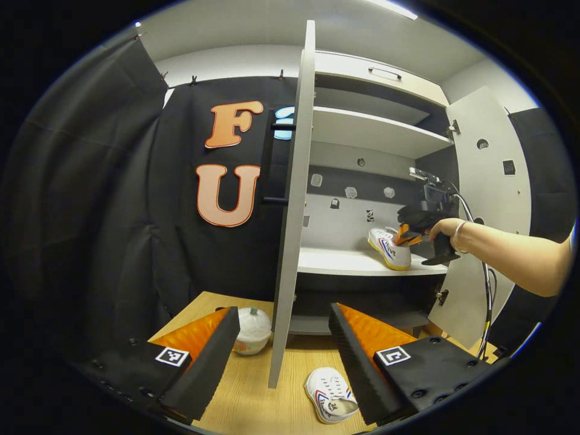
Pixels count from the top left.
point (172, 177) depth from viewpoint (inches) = 29.8
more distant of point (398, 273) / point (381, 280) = point (381, 280)
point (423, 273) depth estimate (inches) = 15.6
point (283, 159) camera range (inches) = 29.7
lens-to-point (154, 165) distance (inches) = 28.9
